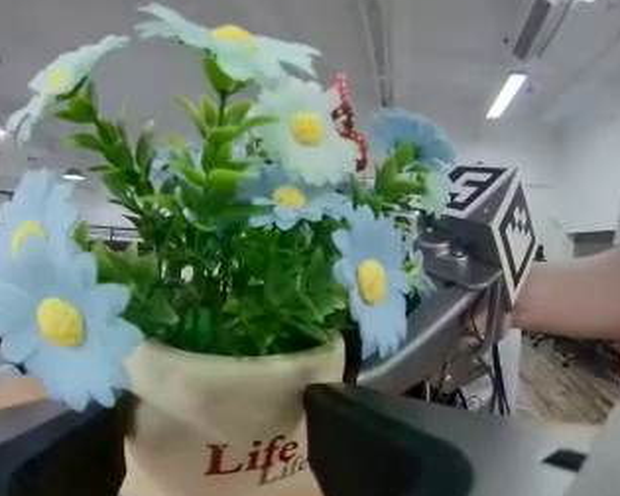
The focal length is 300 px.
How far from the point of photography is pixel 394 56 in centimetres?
336.9

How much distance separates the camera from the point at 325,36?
3.227 metres

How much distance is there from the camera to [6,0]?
134.7 cm

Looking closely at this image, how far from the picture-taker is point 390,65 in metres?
3.586

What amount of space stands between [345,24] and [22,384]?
156.66 inches

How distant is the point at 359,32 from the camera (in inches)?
124.44

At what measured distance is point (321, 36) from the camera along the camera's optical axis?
3.213 meters

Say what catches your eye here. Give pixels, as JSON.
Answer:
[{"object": "cream pot", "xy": [219, 443]}]

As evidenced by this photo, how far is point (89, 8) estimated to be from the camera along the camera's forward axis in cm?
196.0

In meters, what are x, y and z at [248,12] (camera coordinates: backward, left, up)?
(-2.673, 0.469, 2.528)

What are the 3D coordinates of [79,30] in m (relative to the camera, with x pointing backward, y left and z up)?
(-2.190, 2.366, 2.564)

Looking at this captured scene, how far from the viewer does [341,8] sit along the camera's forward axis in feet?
9.032
